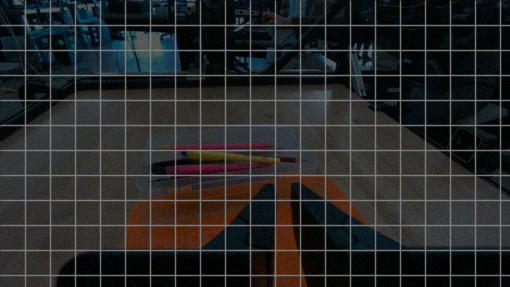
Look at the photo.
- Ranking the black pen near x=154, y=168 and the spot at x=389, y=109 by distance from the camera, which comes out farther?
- The spot at x=389, y=109.
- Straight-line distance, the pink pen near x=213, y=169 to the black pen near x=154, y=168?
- Roughly 7.9cm.
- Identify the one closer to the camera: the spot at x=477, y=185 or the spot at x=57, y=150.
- The spot at x=477, y=185.
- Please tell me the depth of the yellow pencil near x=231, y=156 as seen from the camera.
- Roughly 36.5cm.
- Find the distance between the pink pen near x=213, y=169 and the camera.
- Roughly 33.7cm.
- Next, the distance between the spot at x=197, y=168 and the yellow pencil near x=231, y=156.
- Roughly 5.6cm.
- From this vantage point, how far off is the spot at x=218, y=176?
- Roughly 33.3cm.
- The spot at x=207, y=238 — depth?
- Roughly 26.3cm.
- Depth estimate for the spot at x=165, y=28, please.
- Roughly 110.7cm.
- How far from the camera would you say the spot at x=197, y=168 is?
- Roughly 32.9cm.
